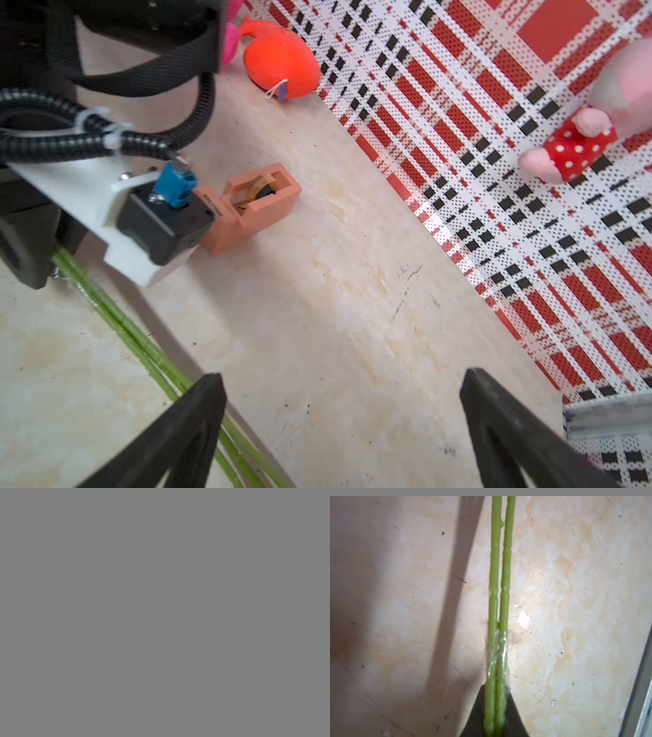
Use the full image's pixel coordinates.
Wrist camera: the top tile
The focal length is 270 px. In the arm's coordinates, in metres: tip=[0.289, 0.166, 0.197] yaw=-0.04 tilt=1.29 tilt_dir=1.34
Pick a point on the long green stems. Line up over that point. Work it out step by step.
Long green stems: pixel (133, 338)
Where the gripper would land: (208, 461)
Error right in the image ≈ -0.080 m
Error up in the image ≈ 0.057 m
Image right, in the arm's axes = (cos(yaw), sin(yaw)) = (cos(-0.04), sin(-0.04)) = (0.999, -0.040)
Image up, in the arm's axes = (-sin(yaw), cos(yaw)) = (0.040, 0.999)
Move = error right × image right + error up × image up = -0.080 × (0.999, -0.040) + 0.057 × (0.040, 0.999) = (-0.078, 0.060) m
Target = tip + move = (0.289, 0.166) + (-0.078, 0.060) = (0.211, 0.226) m
Distance to move = √((-0.078)² + 0.060²) = 0.098 m
Lined up to begin with (within 0.02 m)? 0.098 ≥ 0.02, so no
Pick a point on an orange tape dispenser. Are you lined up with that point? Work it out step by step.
Orange tape dispenser: pixel (256, 207)
Where the gripper would land: (208, 461)
Error right in the image ≈ -0.032 m, after correcting for the viewing angle (in raw pixels, the point is right of the landing spot)
Error up in the image ≈ 0.195 m
Image right, in the arm's axes = (cos(yaw), sin(yaw)) = (cos(-0.04), sin(-0.04)) = (0.999, -0.040)
Image up, in the arm's axes = (-sin(yaw), cos(yaw)) = (0.040, 0.999)
Move = error right × image right + error up × image up = -0.032 × (0.999, -0.040) + 0.195 × (0.040, 0.999) = (-0.024, 0.196) m
Target = tip + move = (0.289, 0.166) + (-0.024, 0.196) = (0.265, 0.362) m
Distance to move = √((-0.024)² + 0.196²) = 0.197 m
Lined up (within 0.02 m)? 0.197 ≥ 0.02, so no
